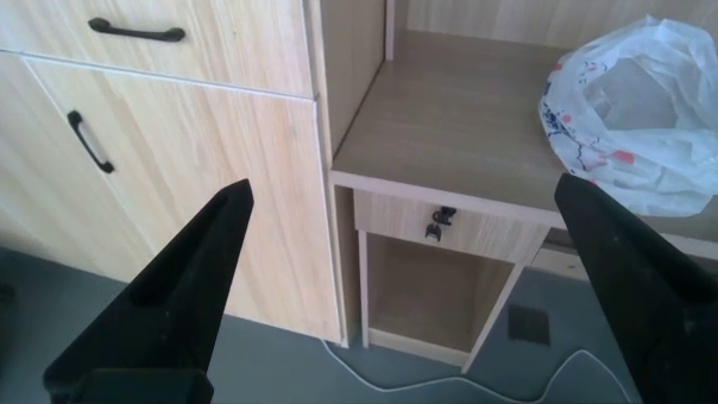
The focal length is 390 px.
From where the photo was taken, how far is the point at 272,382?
3.212 ft

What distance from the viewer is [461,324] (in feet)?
3.107

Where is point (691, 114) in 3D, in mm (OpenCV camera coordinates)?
(479, -127, 550)

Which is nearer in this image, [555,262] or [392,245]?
[555,262]

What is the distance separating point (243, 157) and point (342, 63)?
0.638ft

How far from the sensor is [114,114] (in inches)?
22.59

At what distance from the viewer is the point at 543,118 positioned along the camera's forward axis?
549 mm

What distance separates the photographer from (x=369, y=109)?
2.053ft

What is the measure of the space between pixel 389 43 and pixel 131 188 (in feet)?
1.737

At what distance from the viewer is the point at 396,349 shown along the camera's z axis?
101.6cm

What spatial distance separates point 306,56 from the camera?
0.424 metres

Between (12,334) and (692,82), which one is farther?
(12,334)

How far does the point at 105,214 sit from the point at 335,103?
59.4cm

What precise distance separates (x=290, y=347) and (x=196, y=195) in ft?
1.800

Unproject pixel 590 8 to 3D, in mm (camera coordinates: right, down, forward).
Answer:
(411, -343, 683)

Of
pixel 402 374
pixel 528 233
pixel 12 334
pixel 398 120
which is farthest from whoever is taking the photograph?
pixel 12 334

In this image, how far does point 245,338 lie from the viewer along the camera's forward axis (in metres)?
1.049

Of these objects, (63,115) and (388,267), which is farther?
(388,267)

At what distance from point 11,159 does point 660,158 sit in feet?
3.464

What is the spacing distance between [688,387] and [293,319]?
2.994 feet

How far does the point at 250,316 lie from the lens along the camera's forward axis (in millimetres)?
990

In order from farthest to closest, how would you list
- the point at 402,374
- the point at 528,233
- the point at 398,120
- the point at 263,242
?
the point at 402,374 → the point at 263,242 → the point at 398,120 → the point at 528,233

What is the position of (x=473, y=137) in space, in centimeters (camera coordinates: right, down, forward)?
(17.3, -9.6, 58.1)
